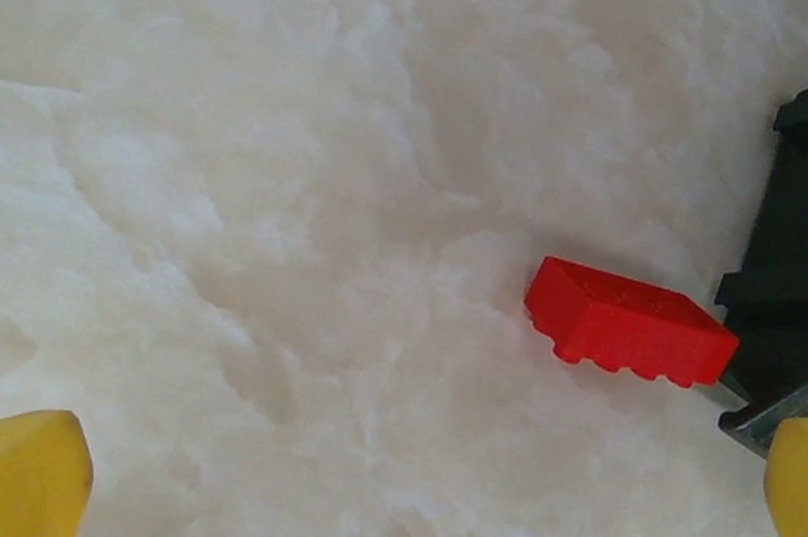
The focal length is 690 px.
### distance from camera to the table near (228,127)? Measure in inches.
8.0 in or so.

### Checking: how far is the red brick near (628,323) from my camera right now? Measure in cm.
Looks like 21.0 cm.

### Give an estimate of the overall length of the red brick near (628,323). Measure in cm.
Best guess, 7.2 cm.

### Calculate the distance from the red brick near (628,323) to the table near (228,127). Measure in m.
Somewhere around 0.135 m.

